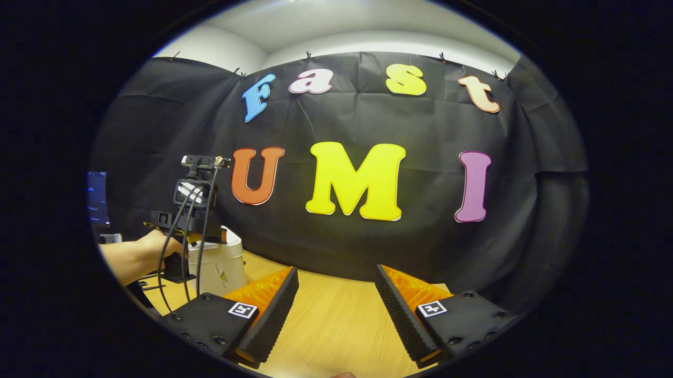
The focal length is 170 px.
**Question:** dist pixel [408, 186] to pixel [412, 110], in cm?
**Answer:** 40.3

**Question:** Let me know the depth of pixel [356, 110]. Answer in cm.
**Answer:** 67.5

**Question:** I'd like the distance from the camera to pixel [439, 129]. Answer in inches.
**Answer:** 23.2

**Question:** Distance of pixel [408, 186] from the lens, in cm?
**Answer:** 62.3

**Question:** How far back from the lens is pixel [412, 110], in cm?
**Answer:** 61.9

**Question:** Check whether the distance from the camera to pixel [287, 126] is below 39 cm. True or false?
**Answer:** false

